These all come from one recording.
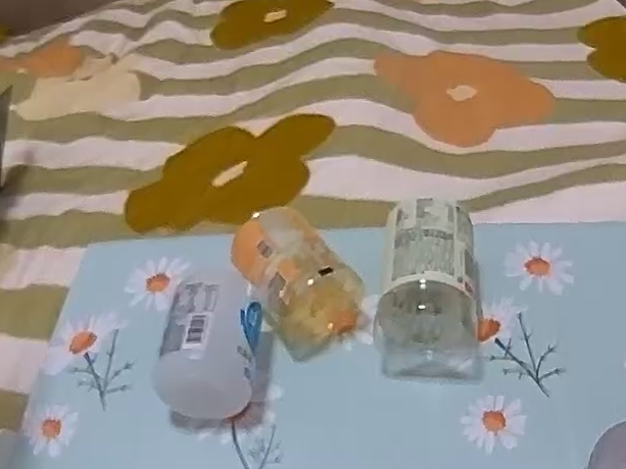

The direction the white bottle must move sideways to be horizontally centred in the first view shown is right.
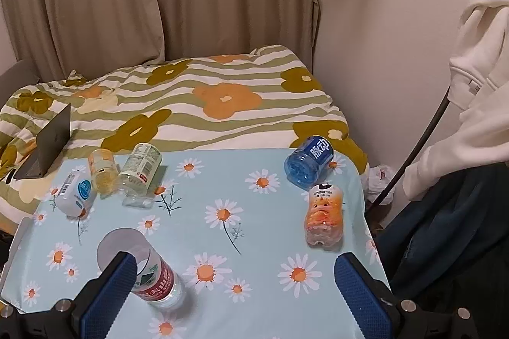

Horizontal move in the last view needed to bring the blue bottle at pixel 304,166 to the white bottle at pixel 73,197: left.
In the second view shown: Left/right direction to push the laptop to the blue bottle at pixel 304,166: right.
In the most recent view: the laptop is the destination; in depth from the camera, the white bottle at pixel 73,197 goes farther
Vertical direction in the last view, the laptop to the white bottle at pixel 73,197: down.
